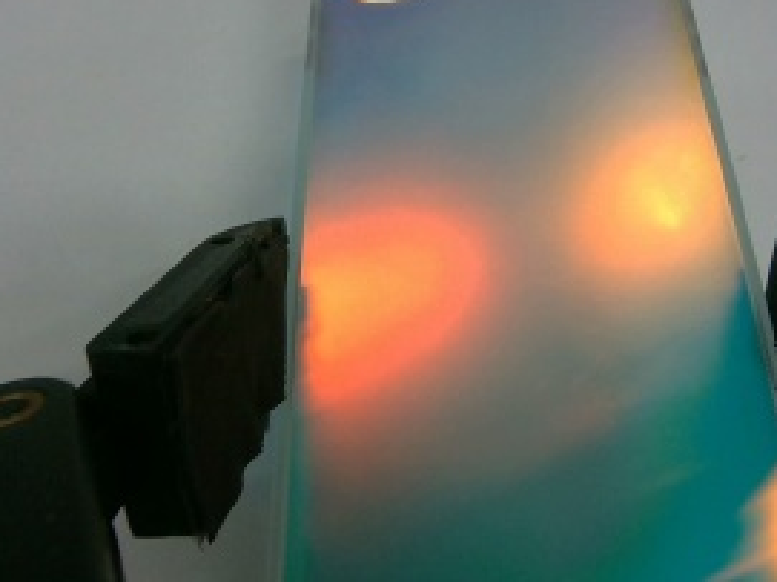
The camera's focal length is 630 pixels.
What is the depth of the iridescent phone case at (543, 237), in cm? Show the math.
Physical size ≈ 6.5 cm
Endpoints: (299, 237), (746, 237)
Apparent size = 746 − 299 = 447 px
Depth = focal length × physical size / apparent size = 630 × 6.5 / 447 = 9.2 cm
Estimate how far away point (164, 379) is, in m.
0.061
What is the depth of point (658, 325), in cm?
8.6
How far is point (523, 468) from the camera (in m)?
0.078
